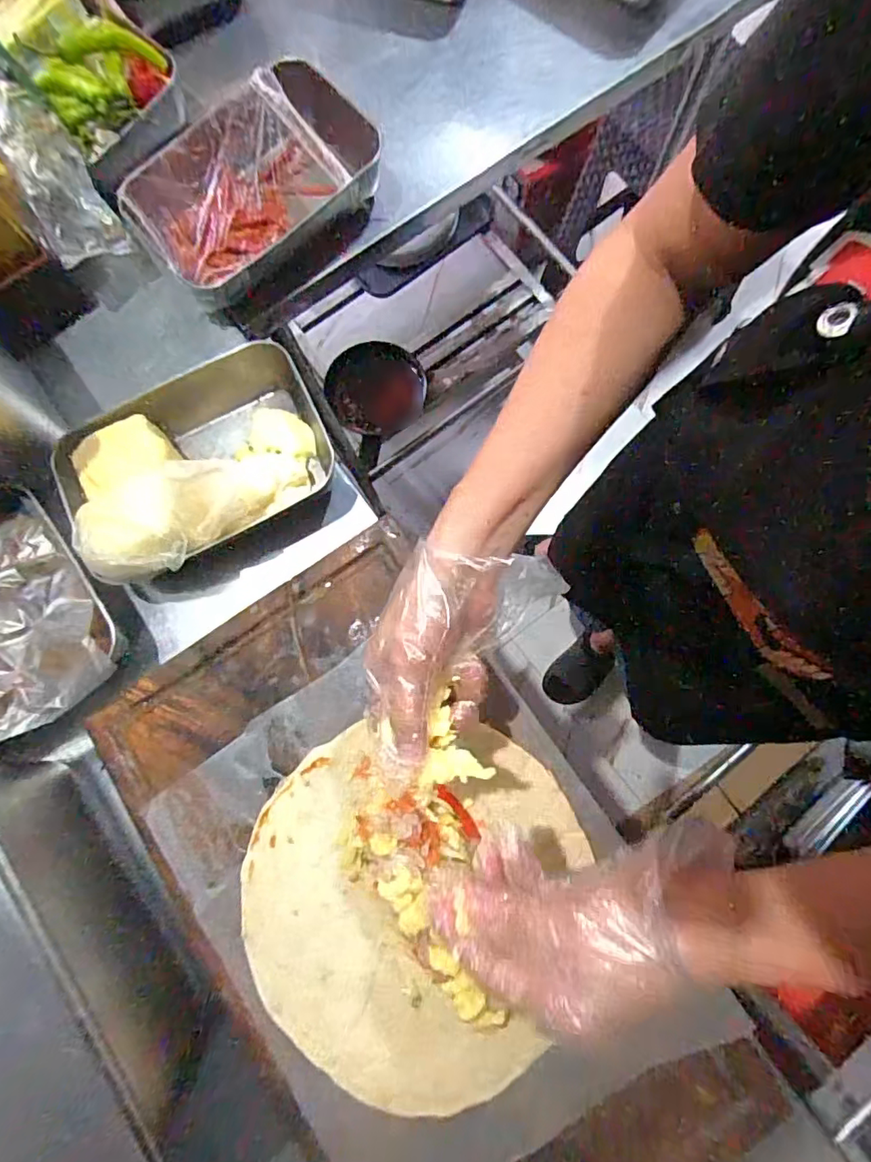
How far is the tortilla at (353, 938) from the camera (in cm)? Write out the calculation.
Edge pixels: (469, 725), (469, 1109)
Real size ≈ 26.7 cm
Apparent size = 1109 - 725 = 384 px
Focal length ≈ 540 px
Depth = focal length * real size / apparent size = 540 * 26.7 / 384 = 37.5 cm
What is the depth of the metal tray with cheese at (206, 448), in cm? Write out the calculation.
Edge pixels: (72, 541), (317, 410)
Real size ≈ 23.9 cm
Apparent size = sqrt((317 - 72)^2 + (541 - 410)^2) = 278 px
Depth = focal length * real size / apparent size = 540 * 23.9 / 278 = 46.4 cm
